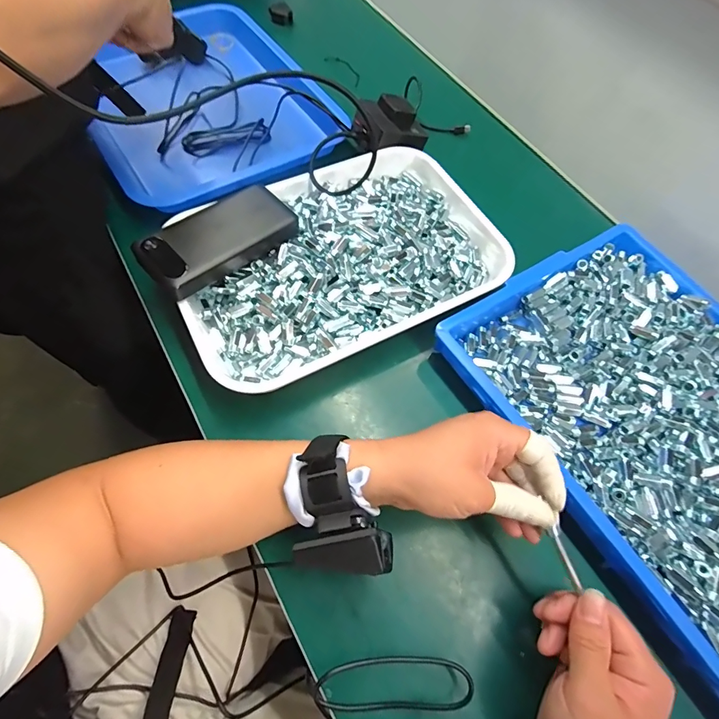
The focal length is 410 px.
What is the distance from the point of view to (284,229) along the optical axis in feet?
1.44

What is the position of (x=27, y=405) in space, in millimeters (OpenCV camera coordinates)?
(-943, 131, 1171)

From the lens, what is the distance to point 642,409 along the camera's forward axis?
40.6 cm

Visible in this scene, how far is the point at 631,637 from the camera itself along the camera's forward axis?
267 mm

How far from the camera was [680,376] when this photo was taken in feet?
1.35

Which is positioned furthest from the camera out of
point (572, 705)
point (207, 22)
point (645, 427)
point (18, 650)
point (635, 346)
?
point (207, 22)

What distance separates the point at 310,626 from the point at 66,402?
3.887ft

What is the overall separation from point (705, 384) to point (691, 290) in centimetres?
11.1

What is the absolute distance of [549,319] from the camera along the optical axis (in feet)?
1.46

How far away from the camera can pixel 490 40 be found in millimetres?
670

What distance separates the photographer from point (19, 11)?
0.756 feet

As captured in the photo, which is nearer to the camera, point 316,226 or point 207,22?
point 316,226

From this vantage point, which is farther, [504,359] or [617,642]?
[504,359]

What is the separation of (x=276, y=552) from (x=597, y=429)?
321 mm

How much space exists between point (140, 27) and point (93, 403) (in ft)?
3.62

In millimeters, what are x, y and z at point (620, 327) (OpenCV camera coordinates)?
(282, -34, 446)

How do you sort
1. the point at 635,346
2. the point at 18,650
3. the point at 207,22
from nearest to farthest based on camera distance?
the point at 18,650
the point at 635,346
the point at 207,22

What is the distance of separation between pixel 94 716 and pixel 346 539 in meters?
0.31

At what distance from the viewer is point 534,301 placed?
0.46 m

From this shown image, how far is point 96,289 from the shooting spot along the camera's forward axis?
54.5cm

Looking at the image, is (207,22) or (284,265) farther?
(207,22)

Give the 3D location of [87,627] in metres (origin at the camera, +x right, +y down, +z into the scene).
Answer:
(-0.271, 0.268, 0.411)

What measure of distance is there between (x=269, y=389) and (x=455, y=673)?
283mm
